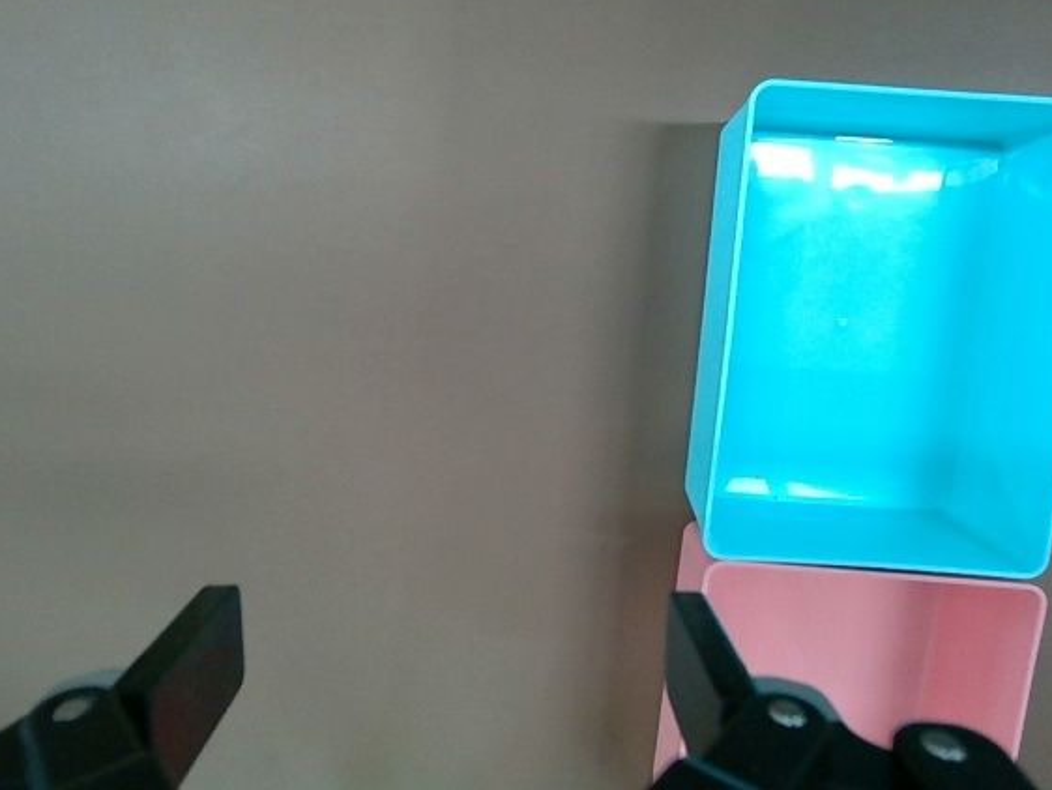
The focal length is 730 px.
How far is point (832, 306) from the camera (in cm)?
57.7
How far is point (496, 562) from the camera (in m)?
0.608
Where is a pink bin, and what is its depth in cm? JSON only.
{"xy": [901, 648], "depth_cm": 61.1}
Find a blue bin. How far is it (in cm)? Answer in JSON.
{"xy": [905, 251], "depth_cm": 57.0}
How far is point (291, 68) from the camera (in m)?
0.558
